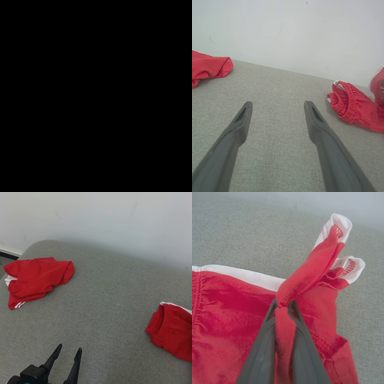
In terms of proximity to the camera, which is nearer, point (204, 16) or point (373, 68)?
point (204, 16)

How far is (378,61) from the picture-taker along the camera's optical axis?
0.692 m

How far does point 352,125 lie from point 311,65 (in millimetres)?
441

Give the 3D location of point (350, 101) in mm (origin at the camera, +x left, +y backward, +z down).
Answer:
(-139, -295, 12)

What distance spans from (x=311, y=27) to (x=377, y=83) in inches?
16.02

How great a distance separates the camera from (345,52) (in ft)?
2.167

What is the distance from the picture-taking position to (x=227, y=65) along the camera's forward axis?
367 mm

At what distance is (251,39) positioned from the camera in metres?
0.604

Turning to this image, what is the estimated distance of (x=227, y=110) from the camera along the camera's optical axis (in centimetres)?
25.4

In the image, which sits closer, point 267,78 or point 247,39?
point 267,78

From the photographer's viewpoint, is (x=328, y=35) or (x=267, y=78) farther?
(x=328, y=35)

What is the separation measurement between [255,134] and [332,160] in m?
0.187

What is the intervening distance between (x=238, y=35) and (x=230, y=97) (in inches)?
16.89

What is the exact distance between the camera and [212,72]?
12.21 inches

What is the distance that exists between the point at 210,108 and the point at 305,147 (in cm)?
20.2

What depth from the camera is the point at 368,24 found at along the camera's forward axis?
602 mm

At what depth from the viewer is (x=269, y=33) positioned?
1.952ft

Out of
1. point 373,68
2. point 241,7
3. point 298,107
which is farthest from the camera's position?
point 373,68

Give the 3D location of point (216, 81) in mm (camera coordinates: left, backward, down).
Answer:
(188, -324, -39)

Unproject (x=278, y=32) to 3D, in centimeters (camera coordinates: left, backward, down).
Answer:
(4.6, -59.6, -29.4)

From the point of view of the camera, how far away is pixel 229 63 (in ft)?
1.230

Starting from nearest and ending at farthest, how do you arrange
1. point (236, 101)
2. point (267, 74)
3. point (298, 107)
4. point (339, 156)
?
point (339, 156)
point (236, 101)
point (298, 107)
point (267, 74)

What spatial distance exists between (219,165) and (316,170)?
7.74 inches
